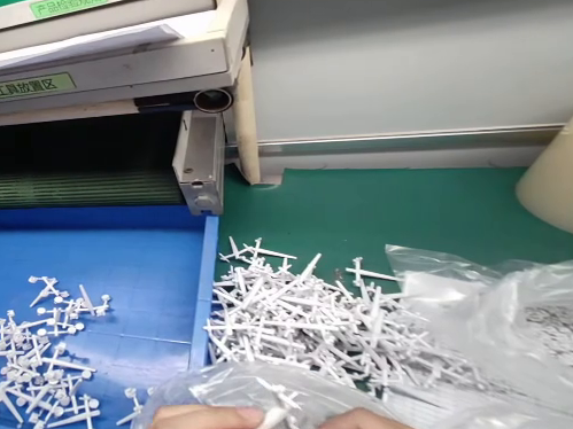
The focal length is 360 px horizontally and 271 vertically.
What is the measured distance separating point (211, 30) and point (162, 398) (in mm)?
343

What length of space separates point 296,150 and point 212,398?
50.8 cm

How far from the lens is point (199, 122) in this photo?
0.476 metres

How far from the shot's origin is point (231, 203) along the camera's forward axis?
1.918 ft

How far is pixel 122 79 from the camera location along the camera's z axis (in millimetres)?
247

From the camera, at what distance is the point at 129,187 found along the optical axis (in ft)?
1.379

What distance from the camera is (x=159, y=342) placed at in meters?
0.414

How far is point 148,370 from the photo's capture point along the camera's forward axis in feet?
1.274

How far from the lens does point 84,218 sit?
522 mm

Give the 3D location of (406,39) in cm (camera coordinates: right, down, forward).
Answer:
(13.5, -27.9, 51.6)

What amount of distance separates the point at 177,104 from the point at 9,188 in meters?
0.311

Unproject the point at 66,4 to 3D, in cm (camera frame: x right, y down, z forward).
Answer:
(-20.5, -28.6, 30.2)

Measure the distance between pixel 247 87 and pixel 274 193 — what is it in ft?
0.728

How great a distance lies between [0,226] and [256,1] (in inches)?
23.16

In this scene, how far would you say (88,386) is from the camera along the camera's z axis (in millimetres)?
362

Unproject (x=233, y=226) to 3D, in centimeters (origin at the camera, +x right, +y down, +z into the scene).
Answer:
(-7.1, 2.5, 55.0)

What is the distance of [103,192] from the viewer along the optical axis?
417 millimetres

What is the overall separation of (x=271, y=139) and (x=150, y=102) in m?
0.268
